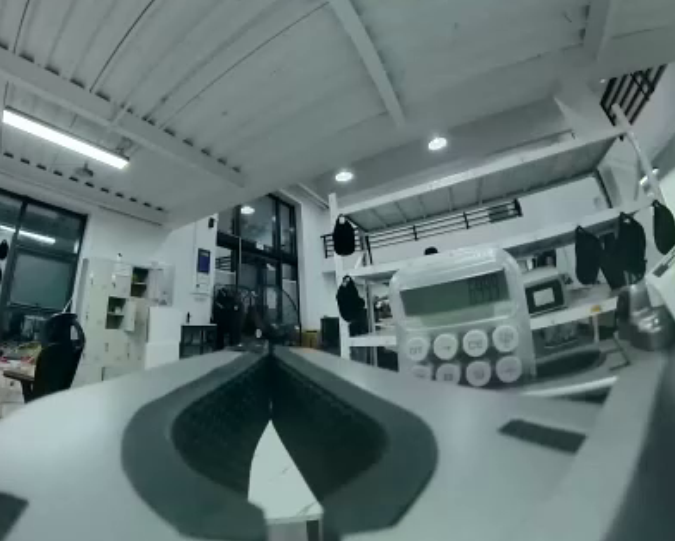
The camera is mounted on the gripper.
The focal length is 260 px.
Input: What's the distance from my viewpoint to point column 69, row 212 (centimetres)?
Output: 241 cm.
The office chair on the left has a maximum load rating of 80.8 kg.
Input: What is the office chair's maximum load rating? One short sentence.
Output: The office chair's maximum load rating is 80.8 kg.
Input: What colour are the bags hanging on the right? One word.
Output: Black
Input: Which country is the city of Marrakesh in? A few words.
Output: It's in Morocco
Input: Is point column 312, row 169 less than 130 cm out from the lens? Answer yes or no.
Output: No.
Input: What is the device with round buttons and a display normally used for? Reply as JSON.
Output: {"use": "doing arithmetic calculations"}
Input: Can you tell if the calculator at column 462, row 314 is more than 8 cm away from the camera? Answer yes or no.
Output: Yes.
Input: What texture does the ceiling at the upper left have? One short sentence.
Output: It has a ribbed, corrugated surface.
